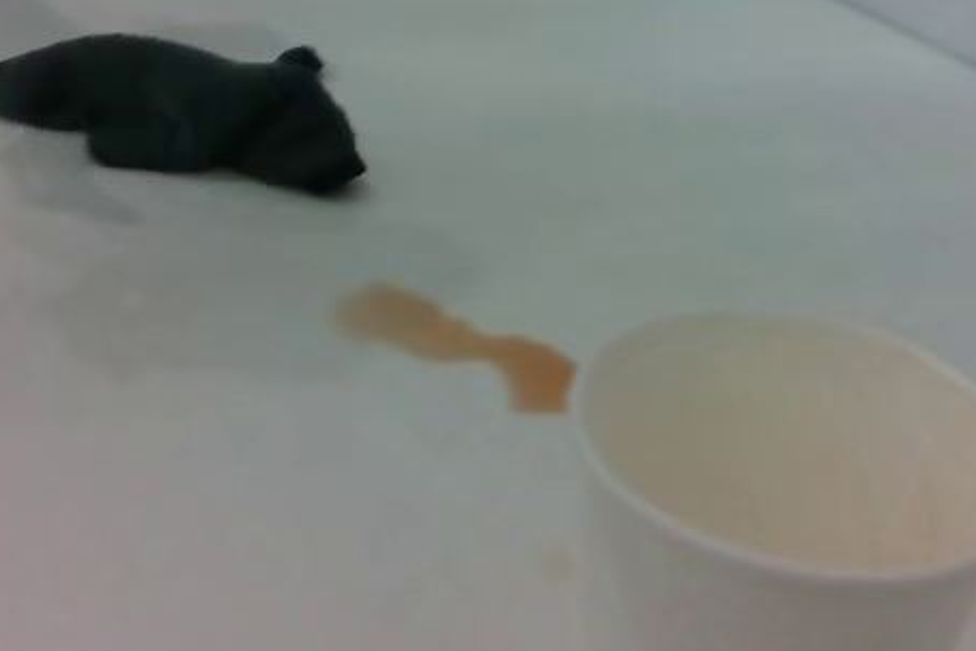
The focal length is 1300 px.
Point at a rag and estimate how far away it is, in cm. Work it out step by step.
Location: (177, 112)
Opposite edges: (159, 172), (176, 42)
Span in the image = √((176 − 159)² + (172 − 42)²) = 131 px
Physical span ≈ 4.6 cm
Distance from the camera = focal length × physical span ÷ span in the image = 1300 × 4.6 ÷ 131 = 45.6 cm
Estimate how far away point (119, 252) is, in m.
0.398
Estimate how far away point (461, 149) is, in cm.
49.9
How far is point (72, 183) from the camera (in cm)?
43.6
